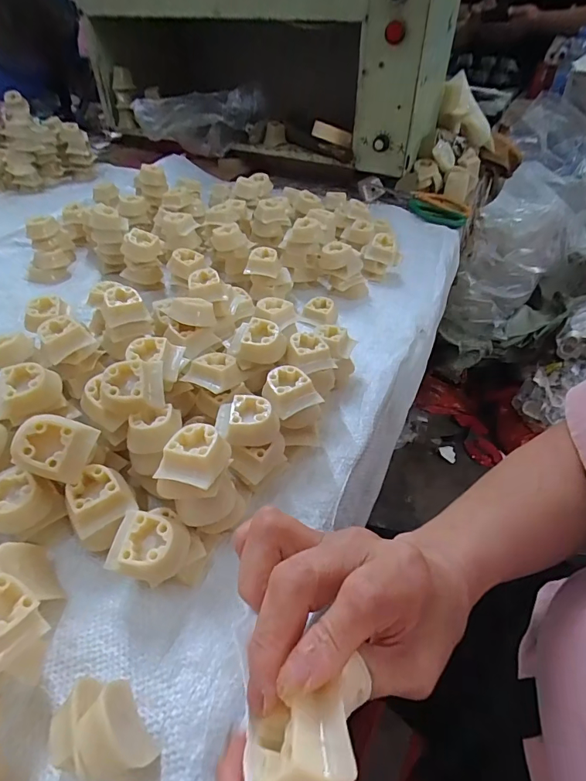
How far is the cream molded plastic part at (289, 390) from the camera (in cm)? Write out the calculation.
Opposite edges: (273, 368), (301, 411)
Physical size ≈ 4.0 cm
Size in pixels = sqrt((301 - 273)^2 + (411 - 368)^2) = 51 px
Focal length ≈ 440 px
Depth = focal length * physical size / size in pixels = 440 * 4.0 / 51 = 34.5 cm
